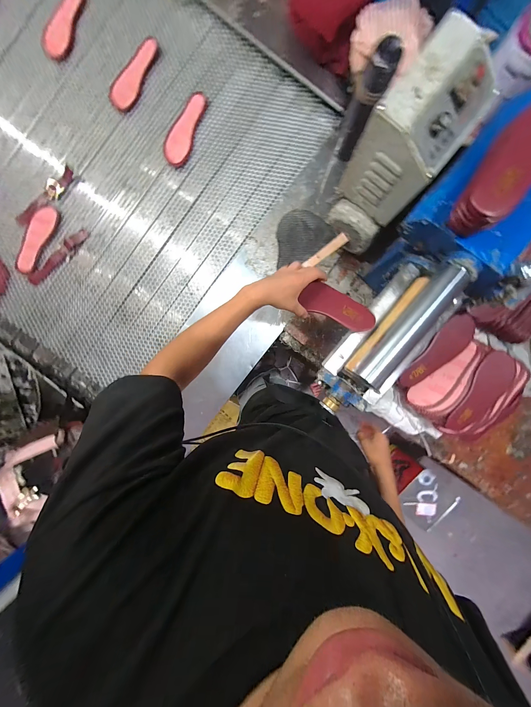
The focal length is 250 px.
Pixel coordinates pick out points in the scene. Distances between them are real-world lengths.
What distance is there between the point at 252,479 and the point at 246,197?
0.827 metres

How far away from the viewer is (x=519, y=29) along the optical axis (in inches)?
21.45

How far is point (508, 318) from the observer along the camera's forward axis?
0.695 metres

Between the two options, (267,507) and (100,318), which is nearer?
(267,507)

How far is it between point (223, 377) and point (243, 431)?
41.1 centimetres

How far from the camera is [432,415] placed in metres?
0.653

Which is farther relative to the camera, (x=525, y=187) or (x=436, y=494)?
(x=436, y=494)

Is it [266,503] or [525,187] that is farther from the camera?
[525,187]

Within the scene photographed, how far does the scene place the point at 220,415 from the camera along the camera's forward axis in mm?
970

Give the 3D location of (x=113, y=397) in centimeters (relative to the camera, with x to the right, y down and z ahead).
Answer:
(-19.3, 5.6, 31.4)

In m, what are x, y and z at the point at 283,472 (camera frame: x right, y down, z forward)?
(0.020, 0.127, 0.264)

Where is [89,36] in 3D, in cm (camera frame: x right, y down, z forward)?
(-53.0, -95.5, 74.3)

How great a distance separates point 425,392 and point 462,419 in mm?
100

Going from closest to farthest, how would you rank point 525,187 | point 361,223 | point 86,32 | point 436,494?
point 525,187 → point 361,223 → point 86,32 → point 436,494

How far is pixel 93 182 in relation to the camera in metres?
0.768

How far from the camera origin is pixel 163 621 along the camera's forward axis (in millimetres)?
143

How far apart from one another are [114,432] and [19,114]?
1.109 meters

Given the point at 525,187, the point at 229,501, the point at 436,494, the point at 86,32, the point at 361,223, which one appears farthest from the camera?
the point at 436,494

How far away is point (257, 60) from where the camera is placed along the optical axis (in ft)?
2.484

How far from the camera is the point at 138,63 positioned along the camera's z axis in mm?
736

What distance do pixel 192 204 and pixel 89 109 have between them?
426mm

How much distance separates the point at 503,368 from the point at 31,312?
132.2 cm

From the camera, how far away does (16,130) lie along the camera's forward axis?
73.7 cm
